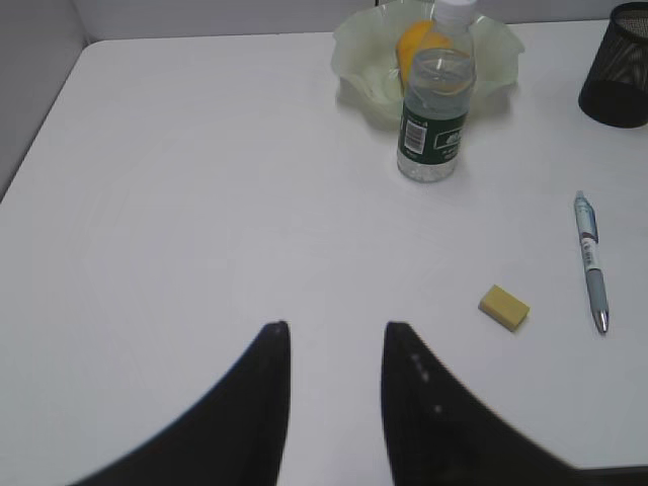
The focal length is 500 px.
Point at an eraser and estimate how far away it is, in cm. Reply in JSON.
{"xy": [505, 307], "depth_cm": 38.5}
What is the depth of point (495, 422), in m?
0.078
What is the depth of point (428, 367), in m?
0.094
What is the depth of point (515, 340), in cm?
37.8
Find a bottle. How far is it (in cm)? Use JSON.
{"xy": [435, 112], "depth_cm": 42.9}
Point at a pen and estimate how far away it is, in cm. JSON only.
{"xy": [589, 263], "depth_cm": 41.3}
